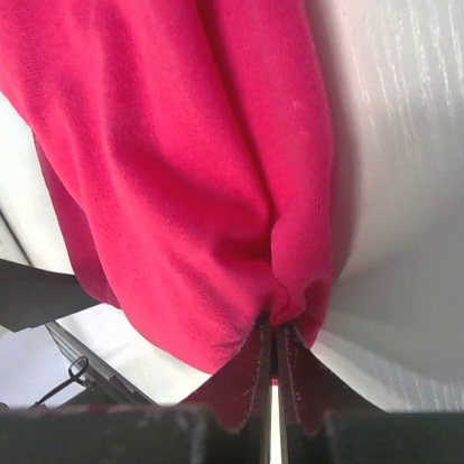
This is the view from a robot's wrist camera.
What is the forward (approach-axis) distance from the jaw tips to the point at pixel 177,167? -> roughly 2.1 cm
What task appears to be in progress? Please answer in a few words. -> Grasping or manipulating a cloth
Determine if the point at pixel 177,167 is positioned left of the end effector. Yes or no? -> yes
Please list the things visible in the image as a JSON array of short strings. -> ["red cloth", "gripper jaws", "white surface", "dark object at the left edge", "thin dark cord or wire"]
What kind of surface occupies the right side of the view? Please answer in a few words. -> A smooth, pale, glossy surface
